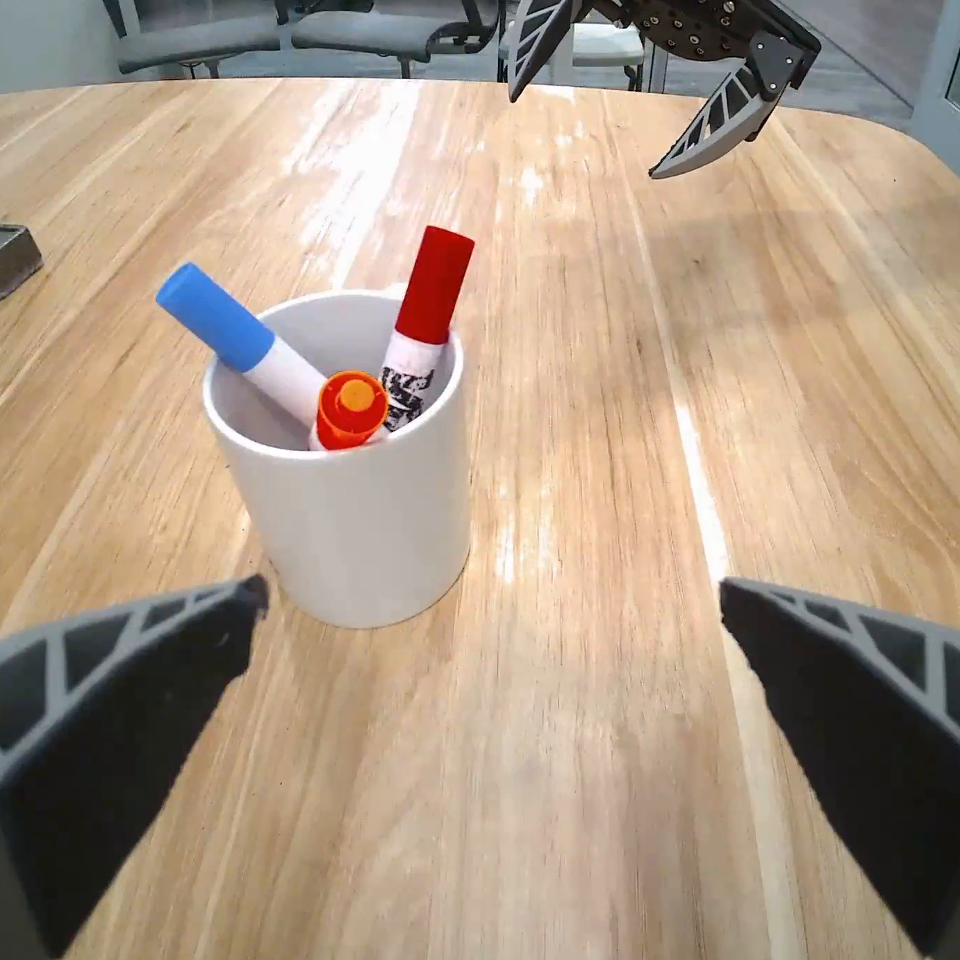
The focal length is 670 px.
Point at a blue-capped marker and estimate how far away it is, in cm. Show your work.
Position in the image: (208, 311)
Opposite edges: (169, 277), (318, 407)
Apparent size = √((318 - 169)² + (407 - 277)²) = 198 px
True size ≈ 5.7 cm
Distance = focal length × true size / apparent size = 670 × 5.7 / 198 = 19.3 cm
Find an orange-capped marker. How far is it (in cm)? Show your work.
Position in the image: (351, 407)
Opposite edges: (318, 407), (386, 414)
Apparent size = √((386 - 318)² + (414 - 407)²) = 68 px
True size ≈ 2.0 cm
Distance = focal length × true size / apparent size = 670 × 2.0 / 68 = 19.7 cm
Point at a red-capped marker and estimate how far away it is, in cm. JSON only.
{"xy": [424, 321], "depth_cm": 19.4}
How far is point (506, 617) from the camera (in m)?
0.254
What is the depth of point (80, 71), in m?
1.838
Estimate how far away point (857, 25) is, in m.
3.753
